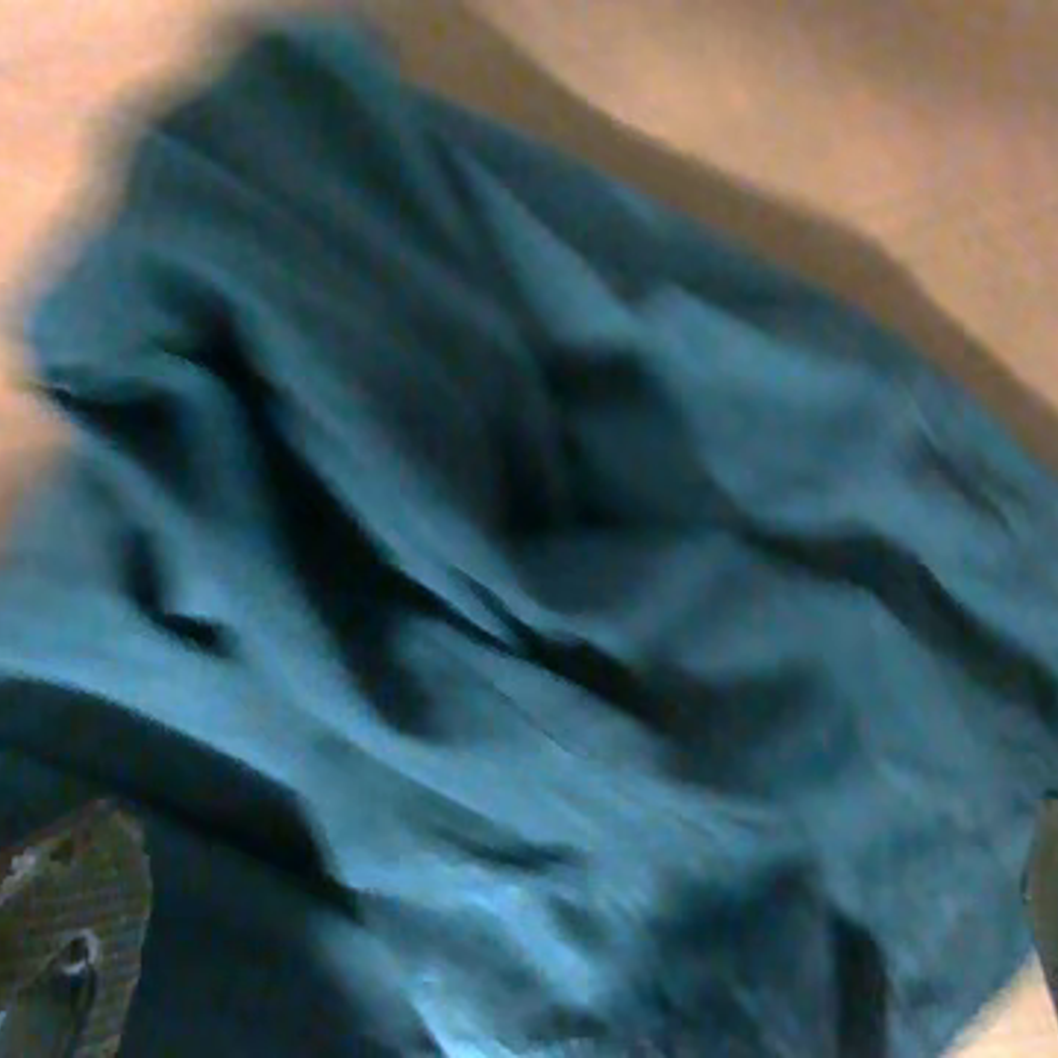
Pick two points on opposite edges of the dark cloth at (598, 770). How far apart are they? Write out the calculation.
Actual span ≈ 28.6 cm
Endpoints: (59, 466), (991, 992)
Span in pixels = √((991 − 59)² + (992 − 466)²) = 1070 px
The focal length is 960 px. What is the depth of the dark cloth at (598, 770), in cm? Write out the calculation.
Distance = focal length × actual span ÷ span in pixels = 960 × 28.6 ÷ 1070 = 25.7 cm
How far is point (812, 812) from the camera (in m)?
0.252
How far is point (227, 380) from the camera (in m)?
0.228
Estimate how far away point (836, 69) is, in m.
0.222
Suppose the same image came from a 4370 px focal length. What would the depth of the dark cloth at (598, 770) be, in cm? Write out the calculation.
Distance = focal length × actual span ÷ span in pixels = 4370 × 28.6 ÷ 1070 = 116.8 cm
